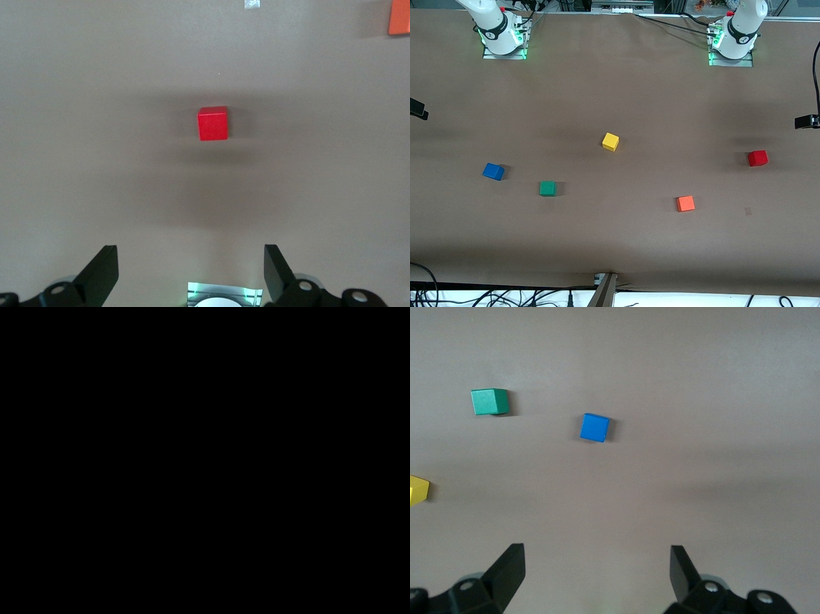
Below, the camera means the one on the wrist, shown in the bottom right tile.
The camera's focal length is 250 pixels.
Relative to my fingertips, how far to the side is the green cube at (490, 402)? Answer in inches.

9.5 in left

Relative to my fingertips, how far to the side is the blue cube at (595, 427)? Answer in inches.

1.1 in left

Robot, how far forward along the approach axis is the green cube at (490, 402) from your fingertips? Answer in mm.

353 mm

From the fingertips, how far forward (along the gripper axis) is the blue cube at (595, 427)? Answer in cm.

34.5 cm

